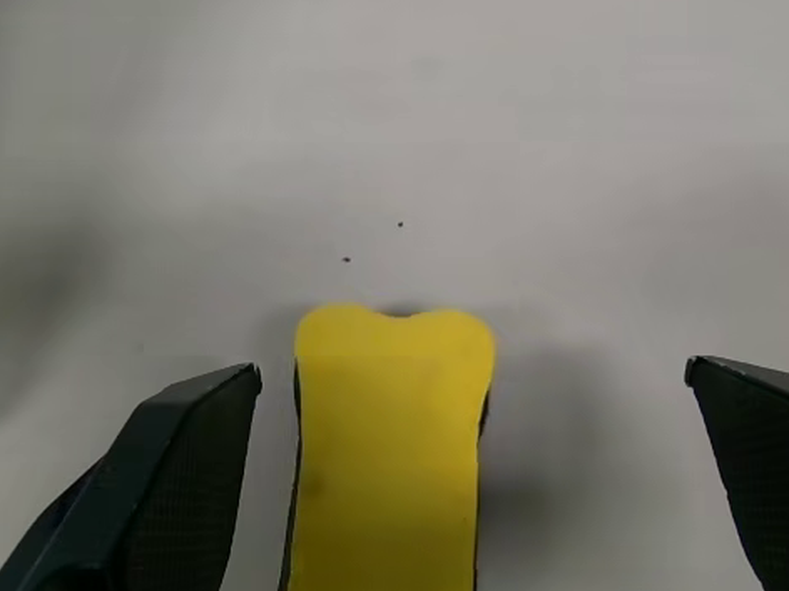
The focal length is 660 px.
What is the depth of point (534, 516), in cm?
11.3
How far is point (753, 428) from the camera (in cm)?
8.6
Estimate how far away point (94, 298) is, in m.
0.123
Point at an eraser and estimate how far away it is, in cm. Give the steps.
Position in the image: (385, 506)
Endpoints: (294, 511), (476, 521)
Apparent span = sqrt((476 - 294)^2 + (521 - 511)^2) = 182 px
Actual span ≈ 2.8 cm
Depth = focal length * actual span / apparent span = 660 * 2.8 / 182 = 10.2 cm
